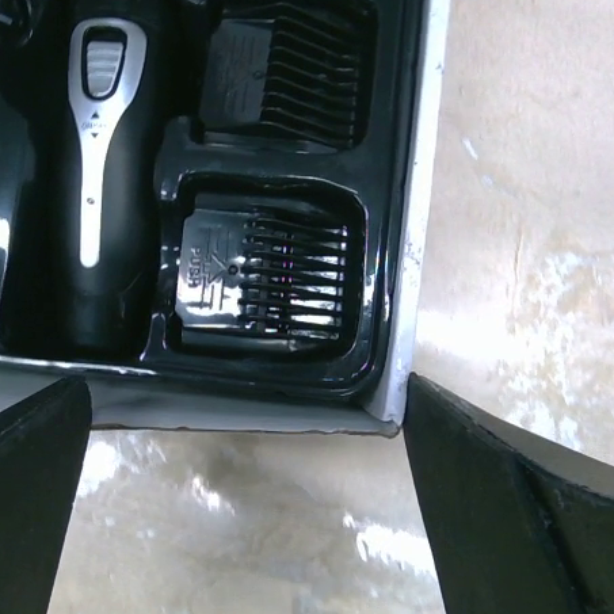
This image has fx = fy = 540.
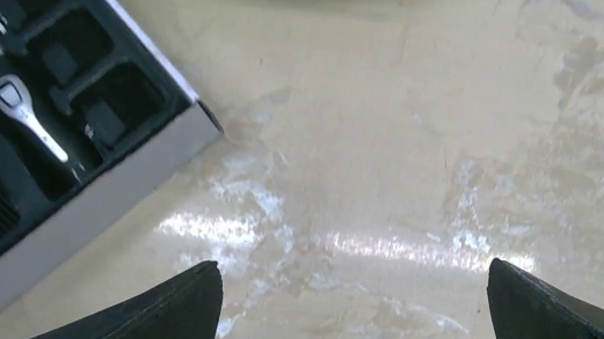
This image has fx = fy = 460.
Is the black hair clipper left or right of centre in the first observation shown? left
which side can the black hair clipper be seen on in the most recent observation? left
